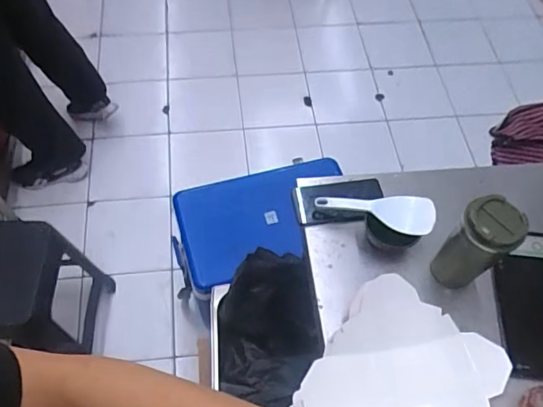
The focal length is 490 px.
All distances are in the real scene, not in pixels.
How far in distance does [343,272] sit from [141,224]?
107.7 centimetres

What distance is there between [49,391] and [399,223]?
24.22 inches

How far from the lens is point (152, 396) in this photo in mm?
326

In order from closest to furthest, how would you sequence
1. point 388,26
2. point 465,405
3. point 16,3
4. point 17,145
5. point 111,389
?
point 111,389
point 465,405
point 16,3
point 17,145
point 388,26

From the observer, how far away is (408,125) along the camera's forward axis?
2.048 m

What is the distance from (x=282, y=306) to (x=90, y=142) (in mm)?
1147

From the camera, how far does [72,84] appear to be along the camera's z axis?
1710 mm

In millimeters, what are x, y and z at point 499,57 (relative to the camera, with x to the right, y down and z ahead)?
(994, -639, 2217)

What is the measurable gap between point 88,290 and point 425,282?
3.767 feet

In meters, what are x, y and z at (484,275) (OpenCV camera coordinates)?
(0.332, 0.113, 0.776)

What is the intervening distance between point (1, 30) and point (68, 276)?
0.744 metres

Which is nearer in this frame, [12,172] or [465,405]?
[465,405]

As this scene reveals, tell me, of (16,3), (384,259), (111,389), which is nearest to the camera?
(111,389)

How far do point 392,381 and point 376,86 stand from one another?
164.3 centimetres

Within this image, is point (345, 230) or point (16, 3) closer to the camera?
point (345, 230)

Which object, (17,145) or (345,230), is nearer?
(345,230)

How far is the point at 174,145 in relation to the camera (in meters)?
1.988

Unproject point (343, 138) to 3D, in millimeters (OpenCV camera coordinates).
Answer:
(295, -264, 2039)

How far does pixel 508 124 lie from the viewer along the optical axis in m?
1.999

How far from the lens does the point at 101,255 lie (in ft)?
5.455

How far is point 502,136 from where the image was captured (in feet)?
6.449

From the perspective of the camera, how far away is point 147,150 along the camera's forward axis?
187.9 cm

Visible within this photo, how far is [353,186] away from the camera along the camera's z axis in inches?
35.13
